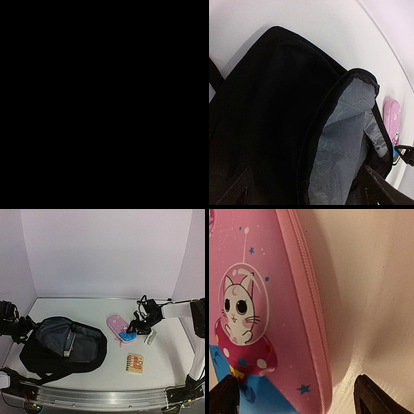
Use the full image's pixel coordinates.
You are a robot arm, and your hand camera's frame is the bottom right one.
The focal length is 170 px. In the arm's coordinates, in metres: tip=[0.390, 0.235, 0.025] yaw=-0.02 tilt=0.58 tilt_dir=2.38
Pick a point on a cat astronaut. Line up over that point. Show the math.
Cat astronaut: at (240, 304)
Spot straight below the gripper: (304, 384)
Error right in the image ≈ -0.031 m
Error up in the image ≈ 0.048 m
Image right, in the arm's axes = (cos(yaw), sin(yaw)) = (cos(-0.02), sin(-0.02)) = (1.000, -0.020)
Image up, in the arm's axes = (-sin(yaw), cos(yaw)) = (0.020, 1.000)
Move = error right × image right + error up × image up = -0.031 × (1.000, -0.020) + 0.048 × (0.020, 1.000) = (-0.030, 0.049) m
Target = tip + move = (0.390, 0.235) + (-0.030, 0.049) = (0.360, 0.284) m
Length of the move = √((-0.030)² + 0.049²) = 0.057 m
Lined up already (within 0.02 m)? 0.057 ≥ 0.02, so no
